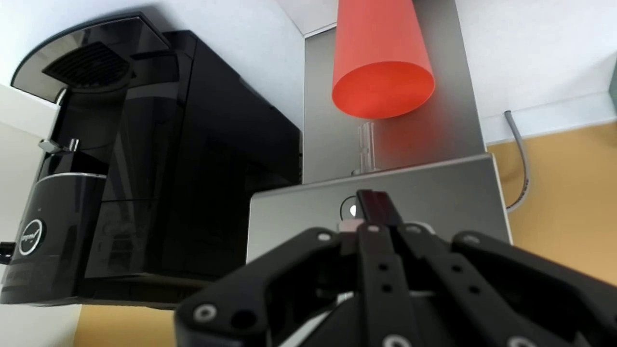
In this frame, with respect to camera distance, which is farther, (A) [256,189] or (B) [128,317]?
(B) [128,317]

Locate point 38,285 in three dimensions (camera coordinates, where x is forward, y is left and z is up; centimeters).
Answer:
(36.0, 27.6, -11.1)

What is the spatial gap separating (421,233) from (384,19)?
0.734 feet

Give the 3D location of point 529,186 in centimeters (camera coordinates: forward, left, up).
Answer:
(57.7, -35.7, -1.8)

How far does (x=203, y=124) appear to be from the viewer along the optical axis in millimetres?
455

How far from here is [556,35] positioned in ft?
1.552

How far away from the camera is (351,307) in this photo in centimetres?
9.1

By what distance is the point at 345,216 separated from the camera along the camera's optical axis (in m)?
0.244

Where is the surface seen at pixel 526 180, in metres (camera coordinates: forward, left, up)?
(0.582, -0.355, -0.009)

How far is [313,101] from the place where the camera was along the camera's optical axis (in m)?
0.411

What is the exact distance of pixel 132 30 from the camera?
0.422 metres

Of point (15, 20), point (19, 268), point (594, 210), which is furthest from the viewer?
point (594, 210)

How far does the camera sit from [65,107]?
509mm

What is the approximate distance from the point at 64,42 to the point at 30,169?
0.681 metres

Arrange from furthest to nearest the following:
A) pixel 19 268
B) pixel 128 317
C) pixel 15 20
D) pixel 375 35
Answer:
1. pixel 128 317
2. pixel 15 20
3. pixel 19 268
4. pixel 375 35

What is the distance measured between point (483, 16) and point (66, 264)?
0.553m

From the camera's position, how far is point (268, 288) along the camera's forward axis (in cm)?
9.4

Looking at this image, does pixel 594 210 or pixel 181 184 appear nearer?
pixel 181 184

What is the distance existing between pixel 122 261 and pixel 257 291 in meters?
0.315

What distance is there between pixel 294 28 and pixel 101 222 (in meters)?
0.324

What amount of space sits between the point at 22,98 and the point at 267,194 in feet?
2.694

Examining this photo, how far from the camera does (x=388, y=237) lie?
0.402 feet

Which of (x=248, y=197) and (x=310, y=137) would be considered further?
(x=248, y=197)
